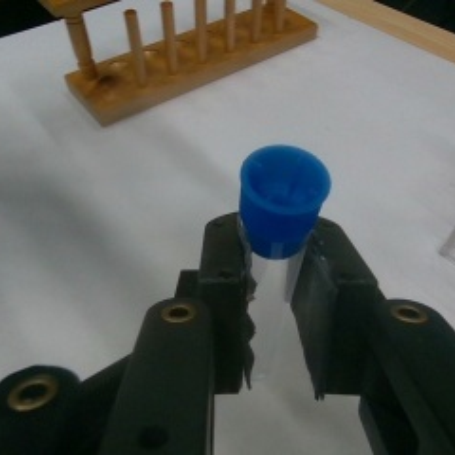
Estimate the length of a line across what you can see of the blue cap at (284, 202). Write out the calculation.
True span ≈ 2.2 cm
Edges: (281, 259), (288, 146)
Span in the image = sqrt((288 - 281)^2 + (259 - 146)^2) = 113 px
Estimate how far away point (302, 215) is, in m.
0.067
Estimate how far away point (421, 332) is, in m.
0.066
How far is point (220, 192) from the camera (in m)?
0.284
